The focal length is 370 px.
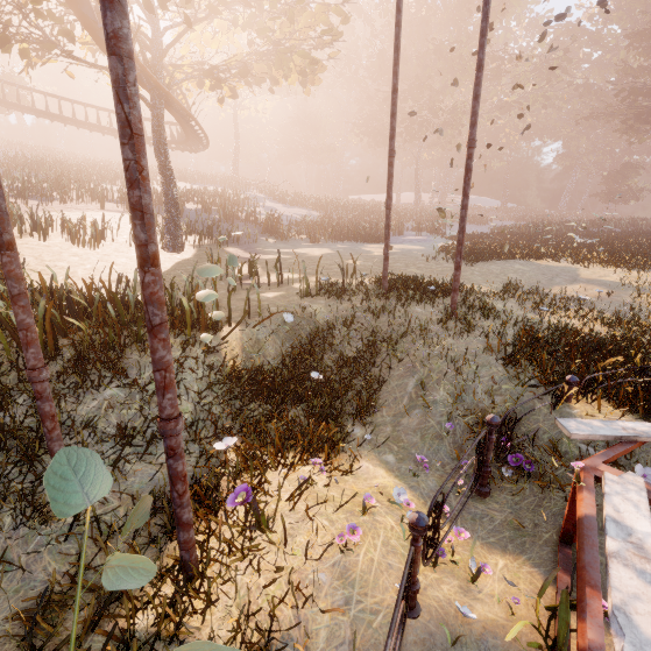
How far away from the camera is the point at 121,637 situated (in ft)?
10.5

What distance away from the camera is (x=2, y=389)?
5.10m

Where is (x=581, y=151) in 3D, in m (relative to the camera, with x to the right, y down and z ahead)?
(42.76, -29.02, 62.46)

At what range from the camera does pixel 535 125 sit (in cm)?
6604

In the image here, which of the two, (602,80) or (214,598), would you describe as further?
(602,80)

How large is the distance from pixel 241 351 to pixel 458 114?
49.3 metres

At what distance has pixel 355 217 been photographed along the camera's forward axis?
1465 inches

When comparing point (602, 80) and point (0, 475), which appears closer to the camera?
point (0, 475)

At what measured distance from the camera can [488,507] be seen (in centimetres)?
497

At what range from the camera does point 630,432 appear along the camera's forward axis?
14.1 ft

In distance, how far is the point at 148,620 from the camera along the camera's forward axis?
336 centimetres

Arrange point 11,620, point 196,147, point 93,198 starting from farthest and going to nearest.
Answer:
1. point 196,147
2. point 93,198
3. point 11,620

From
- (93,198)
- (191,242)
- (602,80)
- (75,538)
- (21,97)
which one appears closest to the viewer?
(75,538)

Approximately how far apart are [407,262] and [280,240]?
9.78 meters

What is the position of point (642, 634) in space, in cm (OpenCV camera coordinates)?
(191, 186, 231)

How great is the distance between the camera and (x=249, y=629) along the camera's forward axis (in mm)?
3171

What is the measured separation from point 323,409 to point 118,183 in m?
34.6

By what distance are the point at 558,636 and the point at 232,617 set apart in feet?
8.45

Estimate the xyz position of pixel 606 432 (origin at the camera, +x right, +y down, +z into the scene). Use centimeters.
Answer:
(317, 121, 428)

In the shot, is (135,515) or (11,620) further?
(11,620)

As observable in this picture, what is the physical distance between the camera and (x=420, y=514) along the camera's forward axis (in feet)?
10.2

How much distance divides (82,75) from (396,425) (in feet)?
260

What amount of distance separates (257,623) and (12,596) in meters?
2.49
